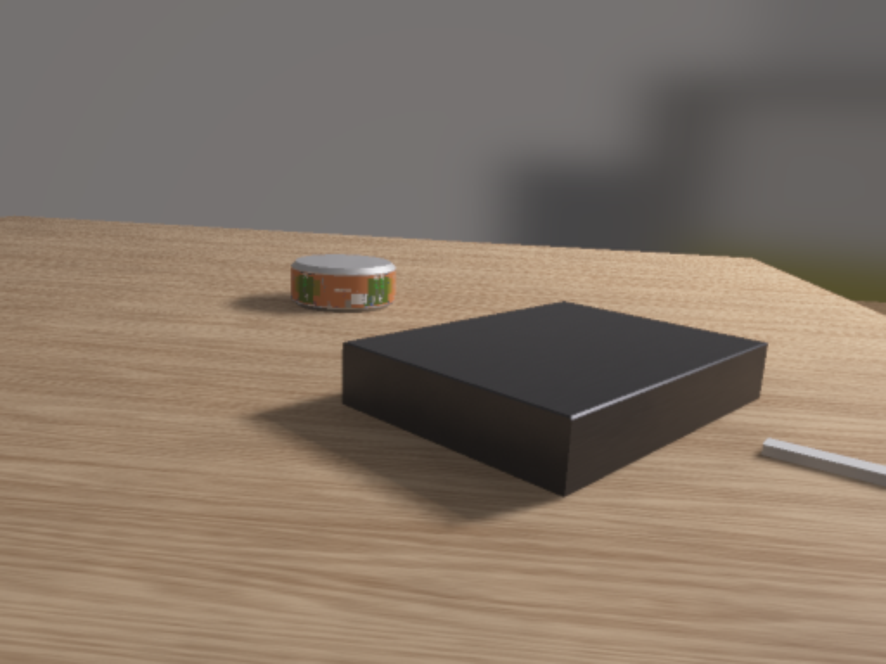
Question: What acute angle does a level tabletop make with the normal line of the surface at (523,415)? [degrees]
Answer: 0 deg

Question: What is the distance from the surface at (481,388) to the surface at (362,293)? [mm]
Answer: 286 millimetres

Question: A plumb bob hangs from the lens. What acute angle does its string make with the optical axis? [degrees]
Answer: 76 deg

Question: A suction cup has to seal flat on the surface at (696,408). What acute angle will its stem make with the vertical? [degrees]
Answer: 90 deg

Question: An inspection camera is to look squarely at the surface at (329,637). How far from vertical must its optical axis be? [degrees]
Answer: 0 deg

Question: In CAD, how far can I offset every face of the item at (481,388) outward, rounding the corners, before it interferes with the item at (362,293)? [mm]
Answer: 155 millimetres

